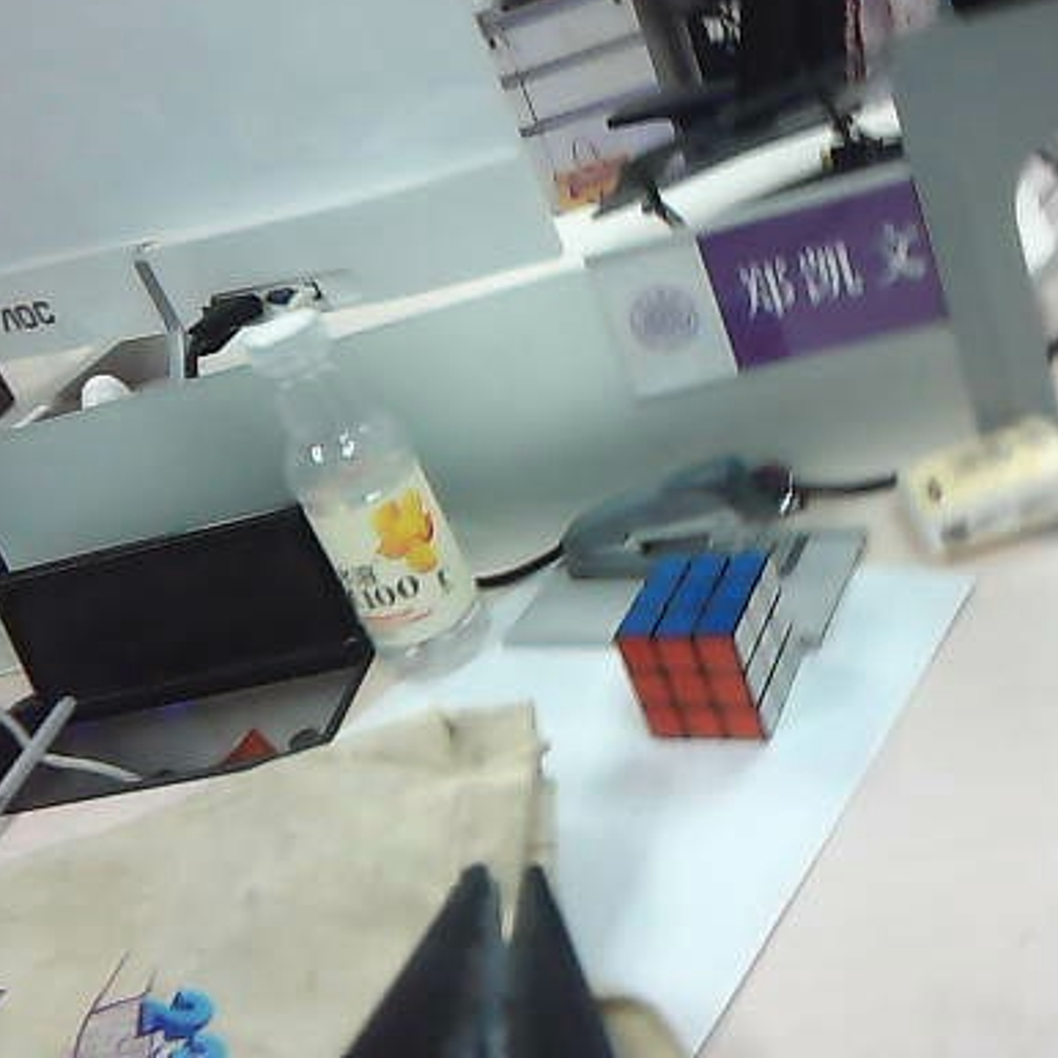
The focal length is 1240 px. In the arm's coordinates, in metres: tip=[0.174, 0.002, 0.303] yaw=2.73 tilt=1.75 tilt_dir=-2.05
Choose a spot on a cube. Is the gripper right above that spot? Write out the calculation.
Cube: at (700, 642)
Where the gripper would land: below the image
Error right in the image ~ -0.035 m
Error up in the image ~ 0.382 m
Image right, in the arm's axes = (cos(yaw), sin(yaw)) = (cos(2.73), sin(2.73)) = (-0.916, 0.400)
Image up, in the arm's axes = (-sin(yaw), cos(yaw)) = (-0.400, -0.916)
Move = error right * image right + error up * image up = -0.035 * (-0.916, 0.400) + 0.382 * (-0.400, -0.916) = (-0.121, -0.364) m
Target = tip + move = (0.174, 0.002) + (-0.121, -0.364) = (0.053, -0.362) m
Distance to move = sqrt((-0.121)**2 + (-0.364)**2) = 0.384 m
Lined up (within 0.02 m)? 0.384 >= 0.02, so no
